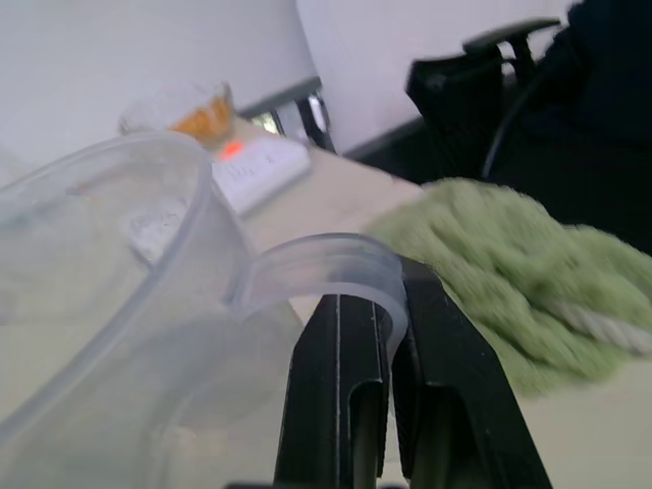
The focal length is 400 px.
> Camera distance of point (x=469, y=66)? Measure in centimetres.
78.4 centimetres
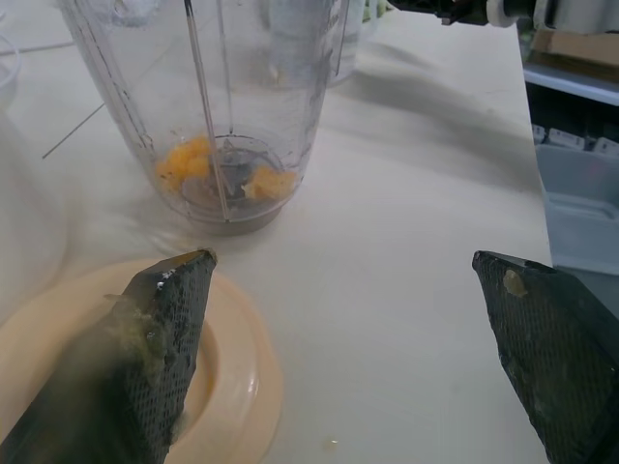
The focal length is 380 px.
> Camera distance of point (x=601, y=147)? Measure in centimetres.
108.6 centimetres
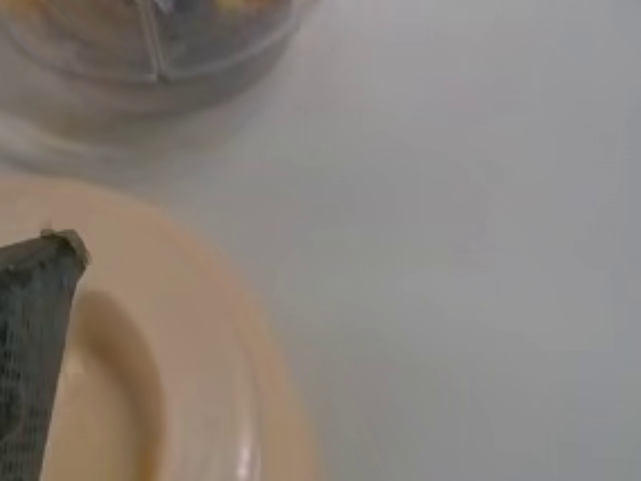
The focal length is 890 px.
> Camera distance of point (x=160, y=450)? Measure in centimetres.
17.4 centimetres
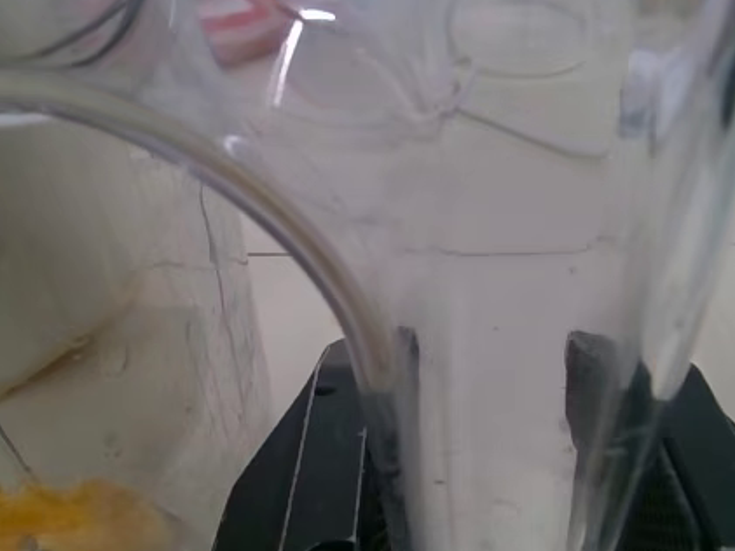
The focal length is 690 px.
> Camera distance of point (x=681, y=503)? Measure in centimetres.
6.2 centimetres
